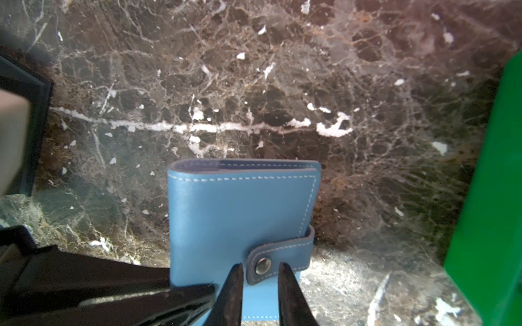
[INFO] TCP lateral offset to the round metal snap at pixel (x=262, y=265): Right by 0.3 cm
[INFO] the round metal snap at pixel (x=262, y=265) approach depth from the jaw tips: 0.6 cm
